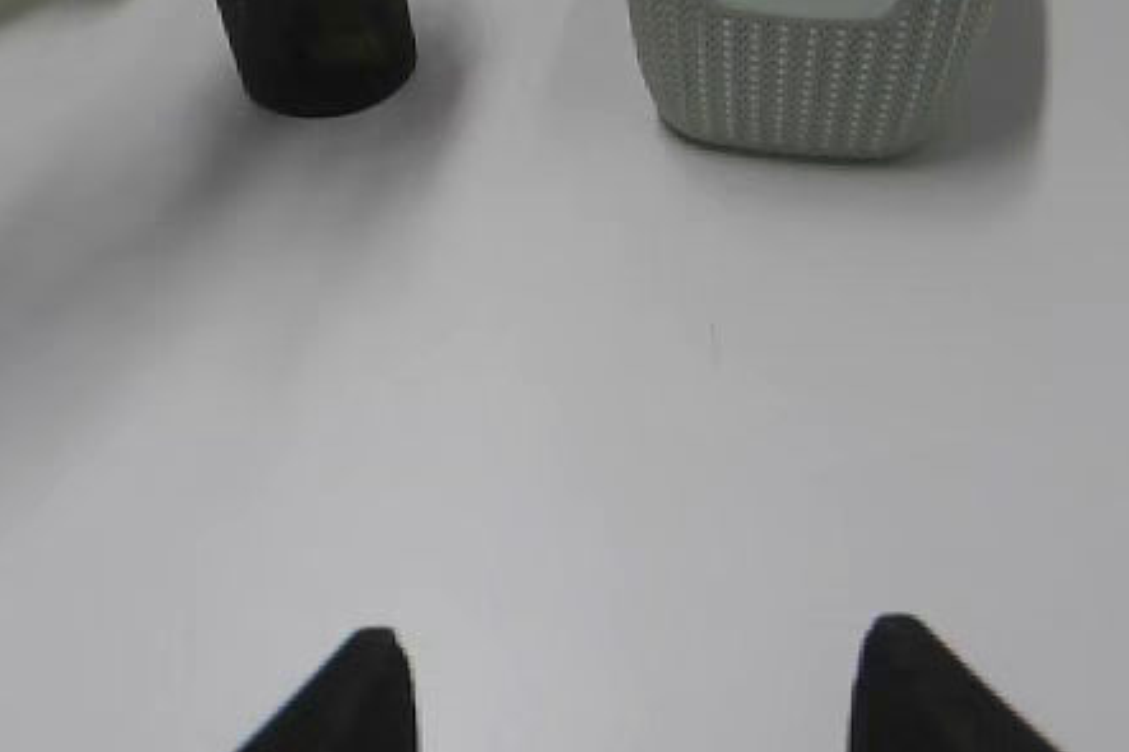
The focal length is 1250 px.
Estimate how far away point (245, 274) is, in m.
0.484
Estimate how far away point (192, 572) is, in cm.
40.3
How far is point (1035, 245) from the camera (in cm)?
48.0
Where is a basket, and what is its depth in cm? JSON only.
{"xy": [824, 54], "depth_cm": 46.4}
